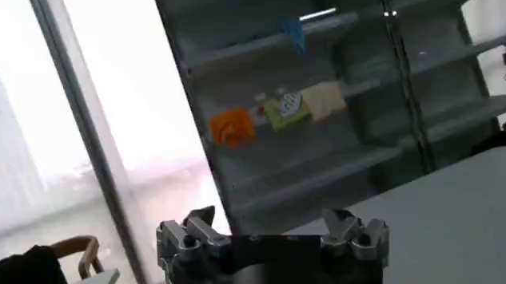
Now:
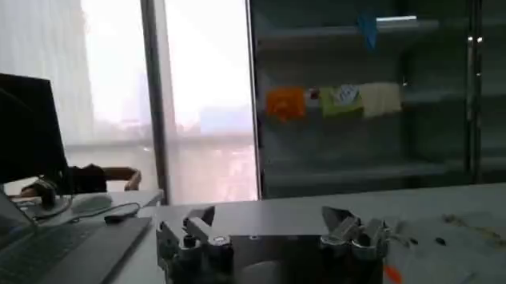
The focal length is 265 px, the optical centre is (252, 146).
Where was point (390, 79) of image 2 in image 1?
[328, 74]
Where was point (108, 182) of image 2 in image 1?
[61, 260]
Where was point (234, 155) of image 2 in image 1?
[194, 189]
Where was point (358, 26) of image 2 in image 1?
[284, 34]
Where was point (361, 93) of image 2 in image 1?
[305, 98]
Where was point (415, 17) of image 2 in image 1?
[334, 10]
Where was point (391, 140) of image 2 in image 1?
[345, 132]
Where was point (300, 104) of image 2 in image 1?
[247, 125]
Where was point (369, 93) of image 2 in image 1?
[313, 97]
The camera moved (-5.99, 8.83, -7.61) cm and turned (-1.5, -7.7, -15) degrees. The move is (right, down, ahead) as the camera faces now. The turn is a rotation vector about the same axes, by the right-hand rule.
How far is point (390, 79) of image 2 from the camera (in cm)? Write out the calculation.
Match in image 1: (328, 74)
Lens distortion: small
Without the rotation = (328, 74) rotated by (1.5, 7.7, 15) degrees = (387, 91)
Parallax in y = 91 - 79 = 12 px
Pixels from centre = 91 - 146 = -55 px
Depth = (focal length * move down - pixels from centre * move ahead) / parallax = (265 * 8.83 - (-55) * (-7.61)) / 12 = (2339.95 - 418.55) / 12 = 1921.4 / 12 = 160.1 cm
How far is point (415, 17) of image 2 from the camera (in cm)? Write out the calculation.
Match in image 1: (334, 10)
Lens distortion: small
Without the rotation = (334, 10) rotated by (1.5, 7.7, 15) degrees = (413, 25)
Parallax in y = 25 - 17 = 8 px, too small to triangulate
Estimated depth ~ 143.6 cm
